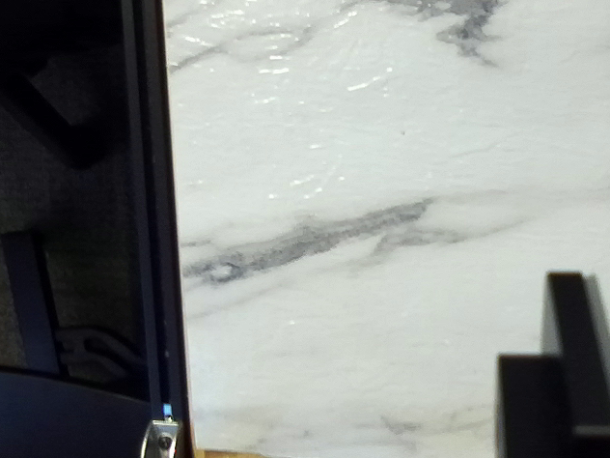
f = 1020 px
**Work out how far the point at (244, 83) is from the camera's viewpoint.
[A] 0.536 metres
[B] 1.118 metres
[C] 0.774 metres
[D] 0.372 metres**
A

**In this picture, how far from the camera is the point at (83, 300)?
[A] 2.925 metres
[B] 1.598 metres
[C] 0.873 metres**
B

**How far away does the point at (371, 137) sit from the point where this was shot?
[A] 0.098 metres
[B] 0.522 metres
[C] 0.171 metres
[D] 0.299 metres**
B

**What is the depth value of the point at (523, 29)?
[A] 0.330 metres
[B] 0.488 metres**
B

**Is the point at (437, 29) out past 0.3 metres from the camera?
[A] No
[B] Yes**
B

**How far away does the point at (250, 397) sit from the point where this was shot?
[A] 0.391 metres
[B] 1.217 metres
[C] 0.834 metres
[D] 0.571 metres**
D

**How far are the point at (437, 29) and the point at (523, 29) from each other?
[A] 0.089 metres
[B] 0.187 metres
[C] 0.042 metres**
C

